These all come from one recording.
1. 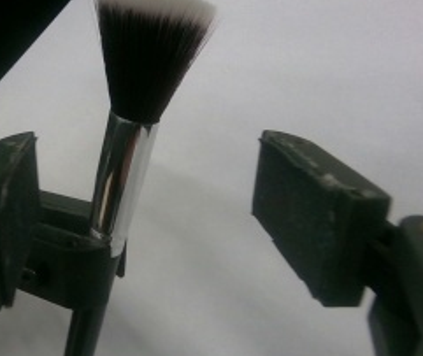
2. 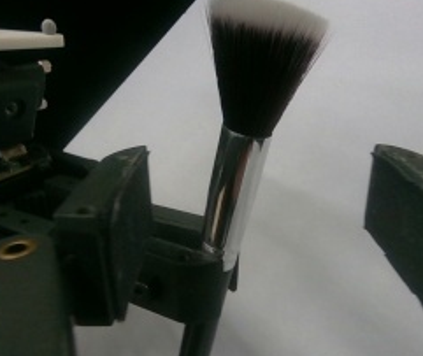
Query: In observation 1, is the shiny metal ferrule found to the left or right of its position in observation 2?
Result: left
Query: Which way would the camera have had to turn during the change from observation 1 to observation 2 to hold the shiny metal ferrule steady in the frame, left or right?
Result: right
